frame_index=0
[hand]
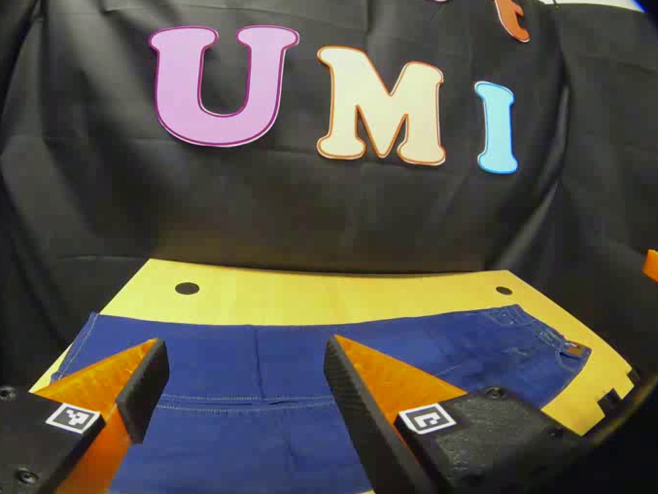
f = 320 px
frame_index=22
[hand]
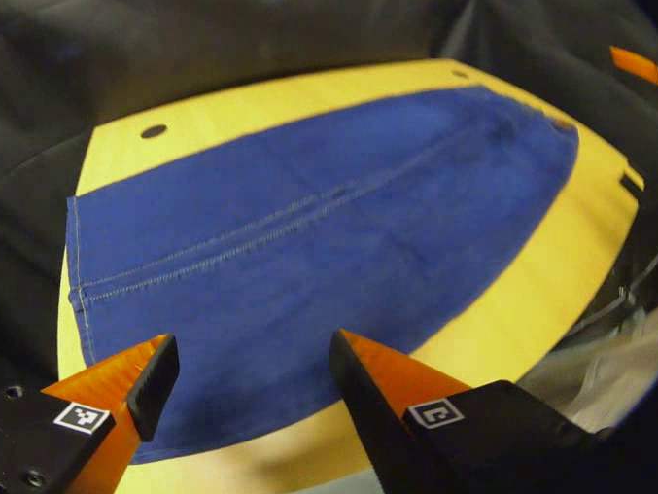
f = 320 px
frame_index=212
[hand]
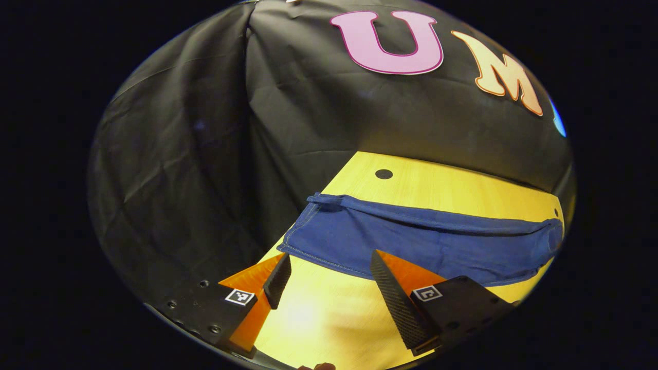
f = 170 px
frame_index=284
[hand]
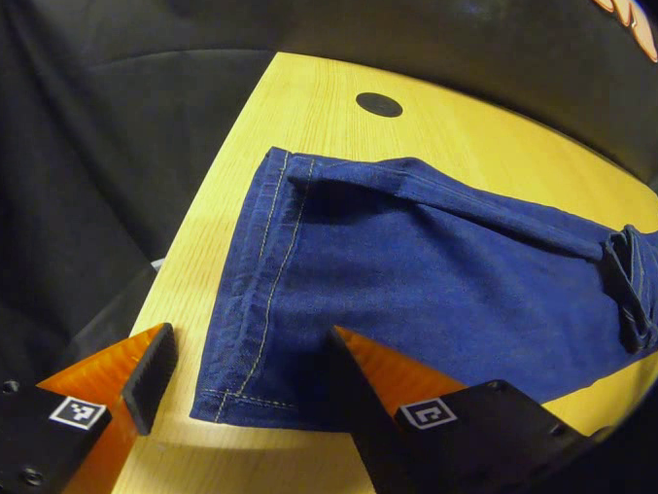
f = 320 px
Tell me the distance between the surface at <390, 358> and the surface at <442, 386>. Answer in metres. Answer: 0.027
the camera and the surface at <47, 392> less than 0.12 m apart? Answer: yep
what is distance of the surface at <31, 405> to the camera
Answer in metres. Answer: 0.047
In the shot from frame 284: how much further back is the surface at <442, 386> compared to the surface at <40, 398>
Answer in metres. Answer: 0.046
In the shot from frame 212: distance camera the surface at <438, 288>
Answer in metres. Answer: 0.062
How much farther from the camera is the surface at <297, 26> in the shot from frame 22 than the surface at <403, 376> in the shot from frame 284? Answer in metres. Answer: 0.379
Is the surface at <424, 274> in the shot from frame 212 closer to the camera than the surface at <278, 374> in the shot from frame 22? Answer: yep
